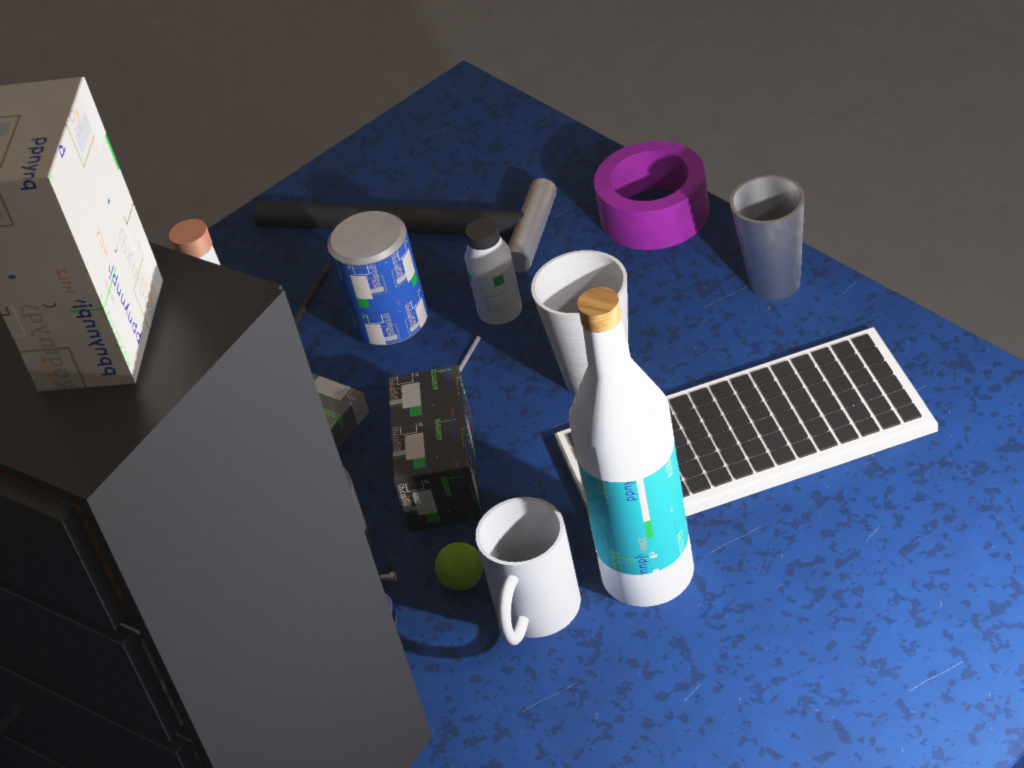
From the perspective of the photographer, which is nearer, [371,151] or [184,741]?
[184,741]

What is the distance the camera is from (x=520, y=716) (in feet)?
5.033

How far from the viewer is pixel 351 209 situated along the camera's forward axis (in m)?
1.977

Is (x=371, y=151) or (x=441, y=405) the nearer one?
(x=441, y=405)

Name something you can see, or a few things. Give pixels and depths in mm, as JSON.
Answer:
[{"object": "can", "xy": [378, 277], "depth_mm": 1799}, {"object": "mug", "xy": [534, 583], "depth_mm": 1540}]

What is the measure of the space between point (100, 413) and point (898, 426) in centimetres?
76.1

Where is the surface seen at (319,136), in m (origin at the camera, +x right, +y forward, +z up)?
(-0.333, 3.411, 0.428)

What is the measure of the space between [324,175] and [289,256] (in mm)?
127

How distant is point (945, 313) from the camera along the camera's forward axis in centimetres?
285.3

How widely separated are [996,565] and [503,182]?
689 millimetres

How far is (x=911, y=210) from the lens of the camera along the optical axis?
118.99 inches

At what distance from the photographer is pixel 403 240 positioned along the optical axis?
1.801 meters

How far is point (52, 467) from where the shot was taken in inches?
44.53

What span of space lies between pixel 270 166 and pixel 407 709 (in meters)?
2.011

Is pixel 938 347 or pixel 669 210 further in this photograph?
pixel 669 210

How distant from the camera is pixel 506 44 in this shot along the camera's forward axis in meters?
3.514

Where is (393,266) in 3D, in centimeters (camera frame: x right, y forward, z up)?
(-10.8, 180.0, 10.7)

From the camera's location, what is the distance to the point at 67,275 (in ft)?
3.643
